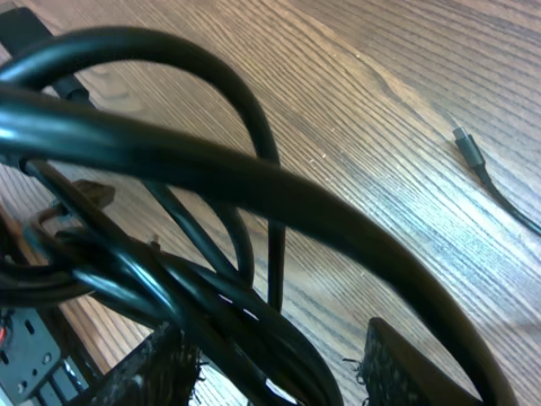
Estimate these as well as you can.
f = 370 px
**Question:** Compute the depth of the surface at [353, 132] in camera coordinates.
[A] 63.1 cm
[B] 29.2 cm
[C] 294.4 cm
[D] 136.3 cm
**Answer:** B

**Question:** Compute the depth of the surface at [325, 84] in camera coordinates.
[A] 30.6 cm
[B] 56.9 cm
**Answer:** A

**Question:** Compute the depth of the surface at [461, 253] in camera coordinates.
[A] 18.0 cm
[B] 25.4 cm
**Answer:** B

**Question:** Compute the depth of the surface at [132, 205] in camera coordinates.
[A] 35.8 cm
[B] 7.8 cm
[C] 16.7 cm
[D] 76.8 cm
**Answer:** A

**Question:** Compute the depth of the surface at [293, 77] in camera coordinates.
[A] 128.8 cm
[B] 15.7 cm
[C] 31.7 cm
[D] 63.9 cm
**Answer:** C

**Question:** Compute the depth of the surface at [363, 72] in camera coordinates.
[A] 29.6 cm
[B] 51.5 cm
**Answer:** A

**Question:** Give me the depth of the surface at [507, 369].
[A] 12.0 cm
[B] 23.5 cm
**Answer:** B

